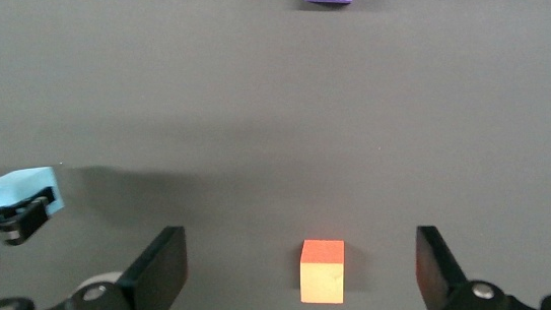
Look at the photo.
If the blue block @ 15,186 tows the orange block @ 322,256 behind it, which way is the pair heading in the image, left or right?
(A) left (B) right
A
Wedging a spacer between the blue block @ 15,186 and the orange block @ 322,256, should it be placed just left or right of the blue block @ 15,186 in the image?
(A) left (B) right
B
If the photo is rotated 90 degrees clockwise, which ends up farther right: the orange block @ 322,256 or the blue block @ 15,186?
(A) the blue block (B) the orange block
A
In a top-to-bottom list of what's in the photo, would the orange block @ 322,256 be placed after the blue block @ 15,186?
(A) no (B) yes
B
